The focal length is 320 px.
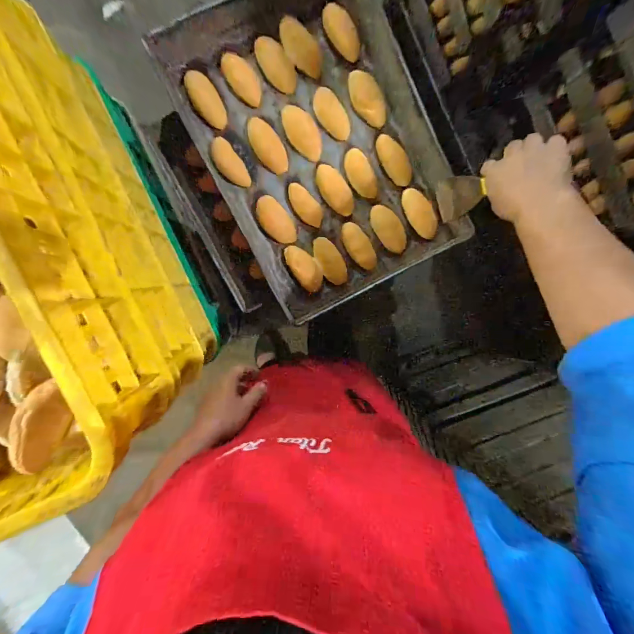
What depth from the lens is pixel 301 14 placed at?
53.3 cm

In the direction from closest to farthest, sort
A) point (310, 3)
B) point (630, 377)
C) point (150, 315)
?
1. point (630, 377)
2. point (150, 315)
3. point (310, 3)

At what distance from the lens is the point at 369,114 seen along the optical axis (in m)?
0.557

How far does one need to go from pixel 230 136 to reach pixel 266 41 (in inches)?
6.33

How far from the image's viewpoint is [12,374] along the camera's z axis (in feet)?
1.077

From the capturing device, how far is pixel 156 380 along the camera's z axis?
0.376 meters

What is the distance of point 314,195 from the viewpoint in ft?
1.939

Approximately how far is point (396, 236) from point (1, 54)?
0.561 metres

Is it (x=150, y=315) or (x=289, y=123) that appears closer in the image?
(x=150, y=315)

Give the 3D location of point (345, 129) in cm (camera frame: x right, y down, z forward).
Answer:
(5.1, -33.4, 56.8)

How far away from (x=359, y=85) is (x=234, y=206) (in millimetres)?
300

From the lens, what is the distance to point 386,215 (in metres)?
0.595

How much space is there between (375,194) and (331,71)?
225 mm

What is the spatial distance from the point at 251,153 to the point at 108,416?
0.483 metres

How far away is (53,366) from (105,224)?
220 millimetres

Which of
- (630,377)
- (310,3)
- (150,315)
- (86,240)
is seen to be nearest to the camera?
(630,377)

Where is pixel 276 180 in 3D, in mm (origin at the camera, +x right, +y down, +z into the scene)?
(-74, -246, 575)

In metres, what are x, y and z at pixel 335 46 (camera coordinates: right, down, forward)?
(0.033, -0.466, 0.549)

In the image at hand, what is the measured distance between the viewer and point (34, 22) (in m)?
0.445

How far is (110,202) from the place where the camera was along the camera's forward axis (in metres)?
0.445

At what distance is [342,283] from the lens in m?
0.590

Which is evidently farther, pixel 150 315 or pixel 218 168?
pixel 218 168

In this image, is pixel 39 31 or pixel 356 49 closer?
pixel 39 31
